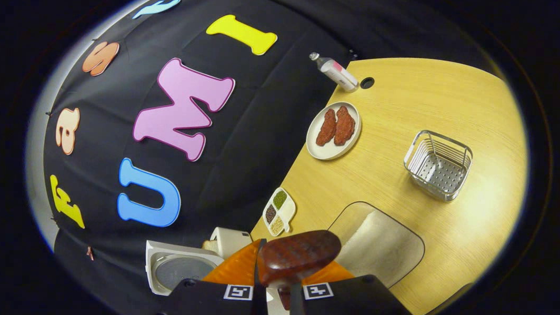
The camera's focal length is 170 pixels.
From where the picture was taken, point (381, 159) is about 342 mm away.
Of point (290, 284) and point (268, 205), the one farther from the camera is point (268, 205).
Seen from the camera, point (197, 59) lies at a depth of 488 mm.
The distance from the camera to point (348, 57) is 717 mm.
